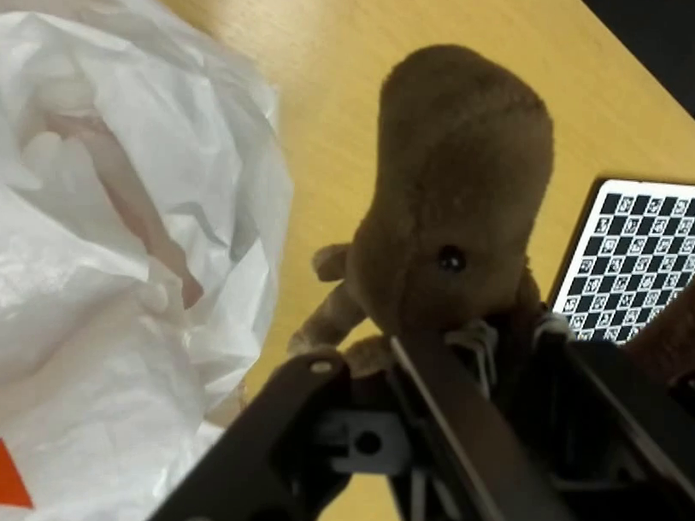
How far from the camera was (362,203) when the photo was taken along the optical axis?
16.81 inches

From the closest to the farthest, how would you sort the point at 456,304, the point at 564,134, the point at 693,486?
1. the point at 693,486
2. the point at 456,304
3. the point at 564,134

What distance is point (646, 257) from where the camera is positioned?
594 millimetres

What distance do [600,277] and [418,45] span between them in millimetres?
313

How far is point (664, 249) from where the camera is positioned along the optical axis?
0.602m

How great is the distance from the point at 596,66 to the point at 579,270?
189mm

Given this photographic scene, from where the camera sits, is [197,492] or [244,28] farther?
[244,28]

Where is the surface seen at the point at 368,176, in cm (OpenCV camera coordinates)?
(1.4, -5.6, 41.8)

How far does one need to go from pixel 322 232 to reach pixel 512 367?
29.4 cm

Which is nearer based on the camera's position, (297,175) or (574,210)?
(297,175)

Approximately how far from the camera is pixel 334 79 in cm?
37.4

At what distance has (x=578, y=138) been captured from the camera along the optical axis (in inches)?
19.03

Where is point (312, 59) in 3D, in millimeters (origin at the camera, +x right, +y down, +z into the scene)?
(-20, -116, 362)

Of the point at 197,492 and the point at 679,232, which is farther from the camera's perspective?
the point at 679,232

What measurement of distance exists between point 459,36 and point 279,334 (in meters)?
0.236

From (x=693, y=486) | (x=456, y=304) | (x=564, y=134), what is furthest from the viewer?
(x=564, y=134)

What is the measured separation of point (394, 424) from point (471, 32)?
13.37 inches

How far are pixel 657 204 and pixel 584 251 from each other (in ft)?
0.283

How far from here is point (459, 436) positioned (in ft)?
0.308

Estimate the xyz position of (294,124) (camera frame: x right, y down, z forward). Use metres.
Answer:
(-0.031, -0.082, 0.377)

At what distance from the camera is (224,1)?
1.078 ft

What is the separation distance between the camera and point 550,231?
522mm

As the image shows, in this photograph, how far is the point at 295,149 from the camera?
0.386 m
